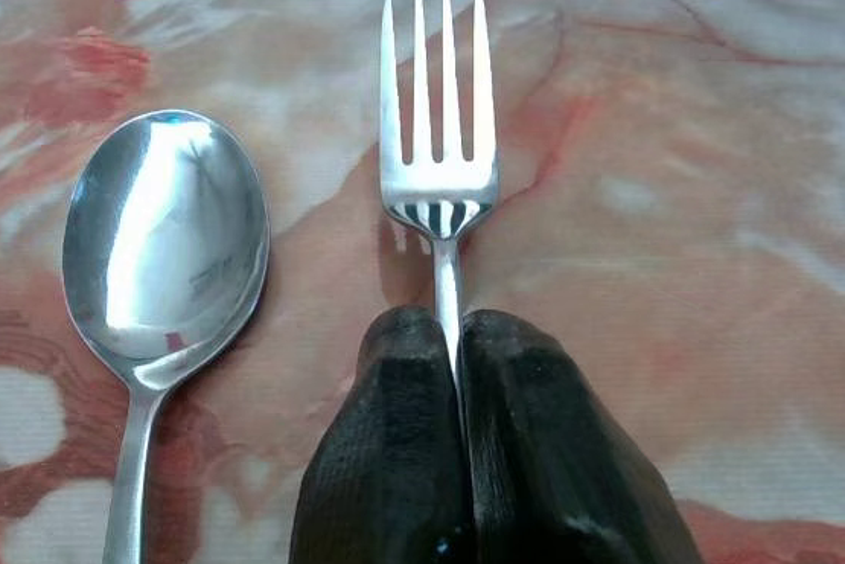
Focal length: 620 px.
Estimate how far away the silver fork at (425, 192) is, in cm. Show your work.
True span ≈ 2.6 cm
Opposite edges: (381, 192), (497, 192)
Apparent span = 497 − 381 = 116 px
Depth = focal length × true span / apparent span = 620 × 2.6 / 116 = 13.9 cm
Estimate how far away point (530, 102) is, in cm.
15.6
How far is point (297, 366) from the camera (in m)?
0.116
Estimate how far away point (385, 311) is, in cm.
11.7
